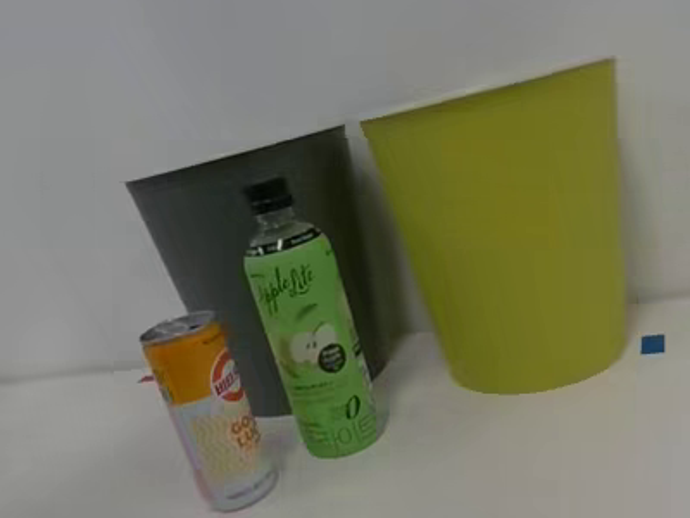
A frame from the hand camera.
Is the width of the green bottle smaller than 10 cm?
Yes.
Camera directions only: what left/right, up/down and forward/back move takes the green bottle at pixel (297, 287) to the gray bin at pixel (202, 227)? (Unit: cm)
Left by 8.5 cm, up by 5.4 cm, forward by 6.5 cm.
